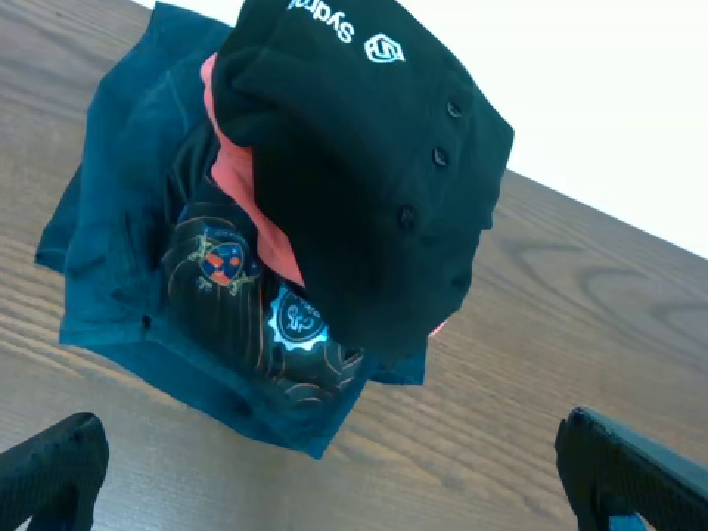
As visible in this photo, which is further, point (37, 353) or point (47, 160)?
point (47, 160)

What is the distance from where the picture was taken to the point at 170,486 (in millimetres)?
335

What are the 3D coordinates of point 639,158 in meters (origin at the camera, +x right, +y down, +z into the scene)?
(0.288, -0.108, 0.493)

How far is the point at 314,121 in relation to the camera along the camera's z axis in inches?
10.11

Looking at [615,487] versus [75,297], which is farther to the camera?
[75,297]

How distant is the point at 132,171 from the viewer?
319 mm

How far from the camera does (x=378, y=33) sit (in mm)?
274

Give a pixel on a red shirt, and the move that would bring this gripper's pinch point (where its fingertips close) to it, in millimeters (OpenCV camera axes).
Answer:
(233, 162), offset (-71, -99, 204)

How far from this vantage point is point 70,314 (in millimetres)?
315

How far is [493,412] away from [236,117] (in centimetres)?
34.0

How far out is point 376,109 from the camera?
0.258 metres

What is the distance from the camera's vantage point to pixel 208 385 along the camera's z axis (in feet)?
1.166

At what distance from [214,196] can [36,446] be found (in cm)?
25.7

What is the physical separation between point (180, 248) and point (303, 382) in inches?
5.00

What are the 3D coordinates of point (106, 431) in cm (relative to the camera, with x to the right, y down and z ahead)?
(-17.7, 11.9, 33.3)

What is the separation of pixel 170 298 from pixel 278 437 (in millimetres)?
137

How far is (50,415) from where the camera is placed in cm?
32.4

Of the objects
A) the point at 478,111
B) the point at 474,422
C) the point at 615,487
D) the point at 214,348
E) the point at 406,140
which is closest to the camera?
the point at 615,487
